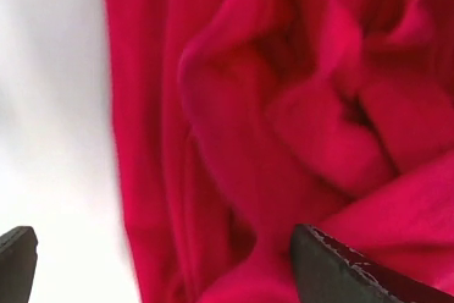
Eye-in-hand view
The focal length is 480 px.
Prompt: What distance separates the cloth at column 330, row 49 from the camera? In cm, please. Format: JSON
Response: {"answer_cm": 15.4}

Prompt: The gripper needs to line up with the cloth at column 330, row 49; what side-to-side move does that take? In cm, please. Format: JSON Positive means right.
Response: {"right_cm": 5.5}

